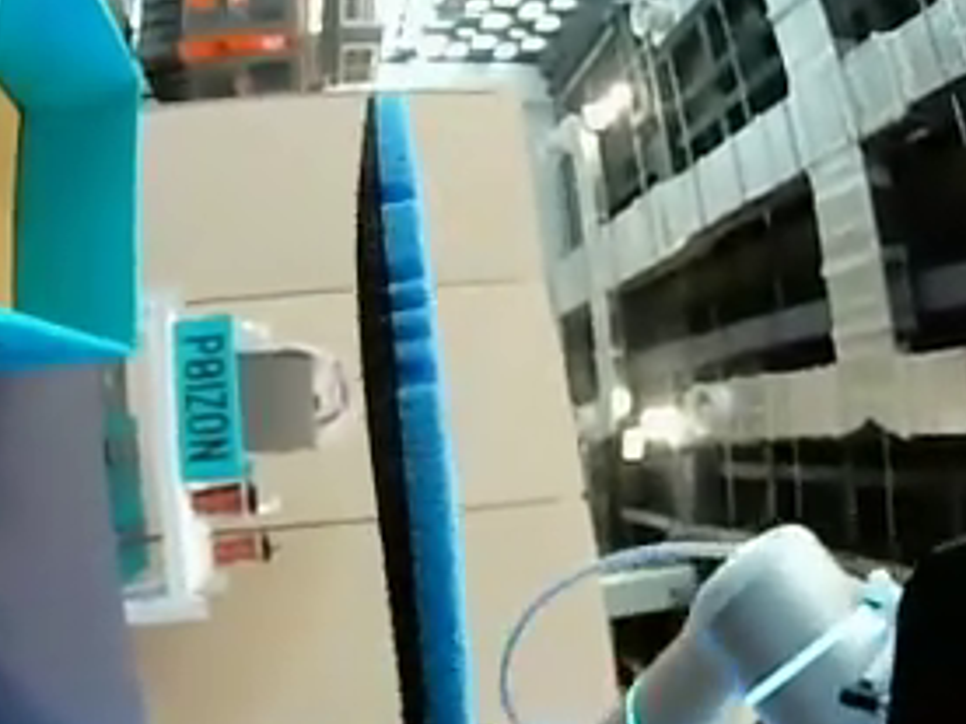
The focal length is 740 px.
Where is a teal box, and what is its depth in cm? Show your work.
Location: (204, 344)
Edges: (202, 316), (215, 483)
Size in the image = sqrt((215 - 202)^2 + (483 - 316)^2) = 168 px
Real size: about 41.0 cm
Depth = focal length * real size / size in the image = 740 * 41.0 / 168 = 180.6 cm
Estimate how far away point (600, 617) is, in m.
2.29
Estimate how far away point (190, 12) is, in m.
3.45
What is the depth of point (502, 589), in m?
2.29
